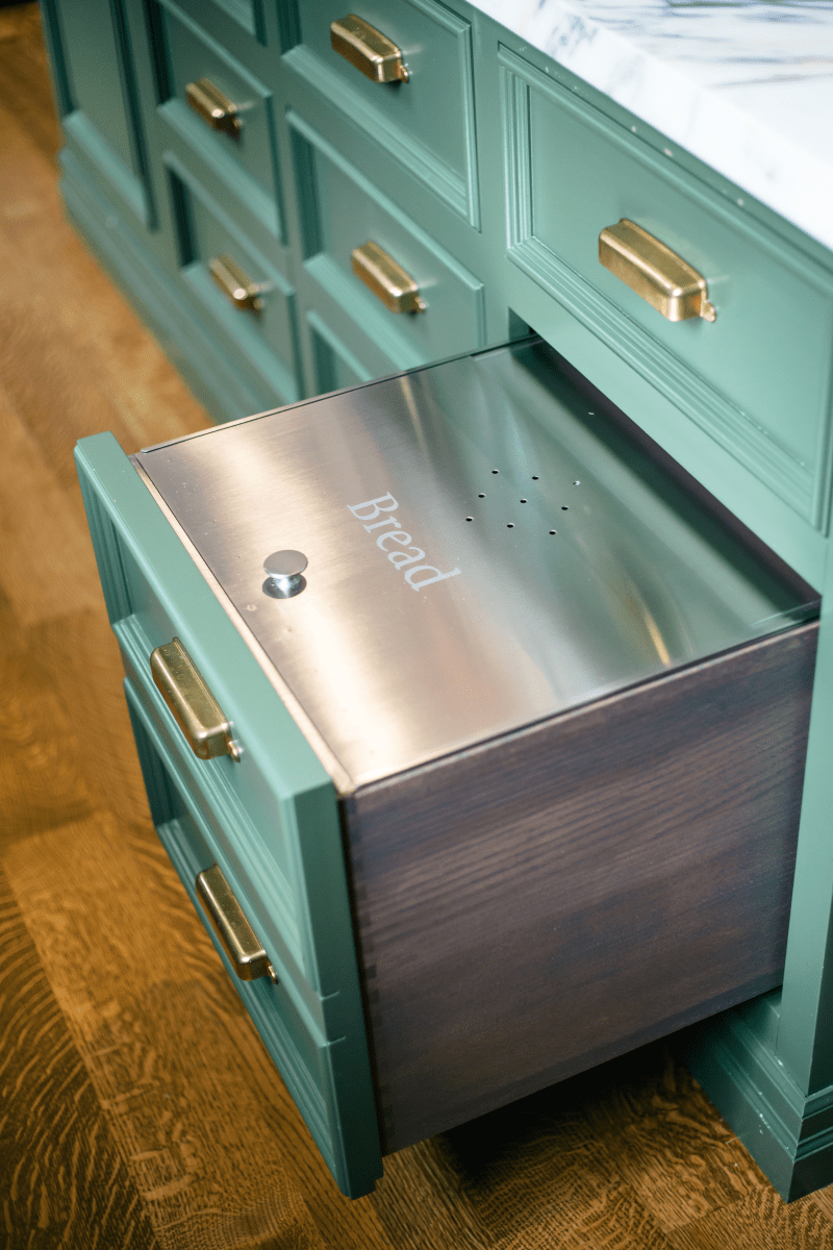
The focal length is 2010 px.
Operator: what is distance of the stainless steel bread drawer lid to the camera
Answer in a sentence.
Robot: The z-distance from the camera to the stainless steel bread drawer lid is 5.1 feet.
Operator: distance the stainless steel bread drawer lid at (458, 552) and the brass cabinet handle at (655, 271)
Answer in a sentence.
Robot: The direct distance between the stainless steel bread drawer lid at (458, 552) and the brass cabinet handle at (655, 271) works out to 0.8 feet.
Operator: Quick one: depth of the brass cabinet handle at (655, 271)? Answer in a sentence.
Robot: Looking through the camera, the brass cabinet handle at (655, 271) is about 4.9 feet away.
Operator: How far from the camera would you say the spot at pixel (363, 936) is? Answer in a sentence.
Robot: The spot at pixel (363, 936) sits 4.7 feet from the camera.
Operator: In this picture, how far from the camera is the spot at pixel (313, 922)? Answer in a sentence.
Robot: The spot at pixel (313, 922) lies at roughly 4.6 feet from the camera.
Operator: What depth would a depth sensor at the camera report for the spot at pixel (674, 925)? Answer in a sentence.
Robot: The camera is separated from the spot at pixel (674, 925) by 5.2 feet.
